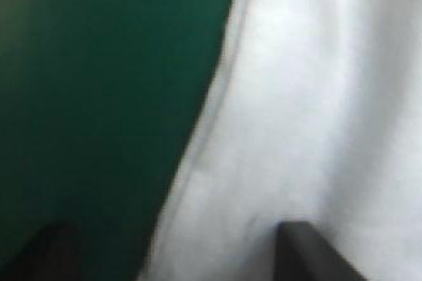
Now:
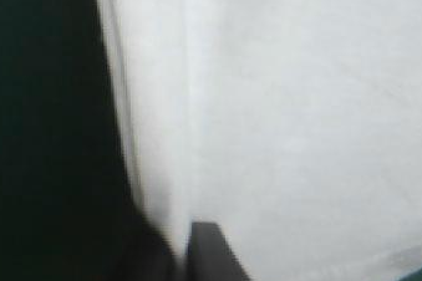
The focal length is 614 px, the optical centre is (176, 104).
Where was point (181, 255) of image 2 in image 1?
on the gripper
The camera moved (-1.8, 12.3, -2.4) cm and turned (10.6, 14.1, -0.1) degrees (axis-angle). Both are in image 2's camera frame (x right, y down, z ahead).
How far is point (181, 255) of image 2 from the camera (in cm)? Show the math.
In image 1: it moves with the camera, so can't triangulate
Depth by eye: about 12.2 cm
